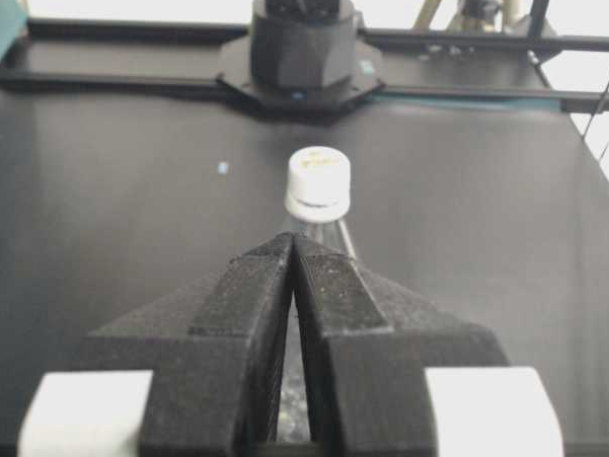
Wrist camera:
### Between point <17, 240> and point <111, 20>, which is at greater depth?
point <111, 20>

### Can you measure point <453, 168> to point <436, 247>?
13.3 centimeters

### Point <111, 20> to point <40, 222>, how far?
39.7 centimeters

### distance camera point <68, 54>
79.2 centimeters

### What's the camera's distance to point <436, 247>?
52.2 centimeters

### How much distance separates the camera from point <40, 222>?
53.6 centimeters

